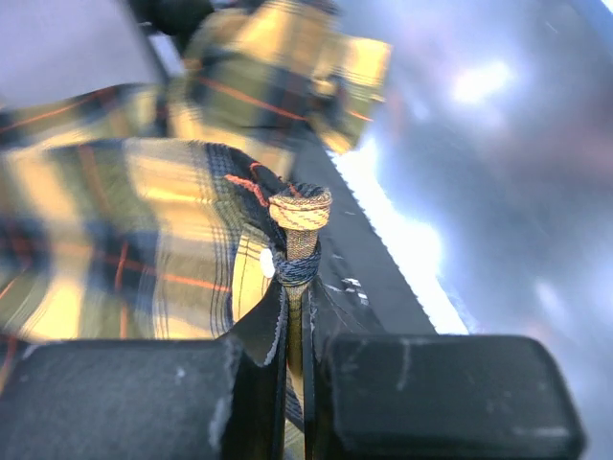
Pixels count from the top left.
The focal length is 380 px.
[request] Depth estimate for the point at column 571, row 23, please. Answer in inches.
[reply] Somewhere near 16.8 inches.
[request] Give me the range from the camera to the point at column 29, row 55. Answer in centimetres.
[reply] Close to 42.8 centimetres.
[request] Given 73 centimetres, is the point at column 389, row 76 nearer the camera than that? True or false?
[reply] True.
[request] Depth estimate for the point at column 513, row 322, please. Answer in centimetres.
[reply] Looks like 36.1 centimetres.
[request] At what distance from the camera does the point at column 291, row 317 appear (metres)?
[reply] It's roughly 0.117 metres from the lens.
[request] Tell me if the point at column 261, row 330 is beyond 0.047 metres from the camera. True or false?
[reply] True.
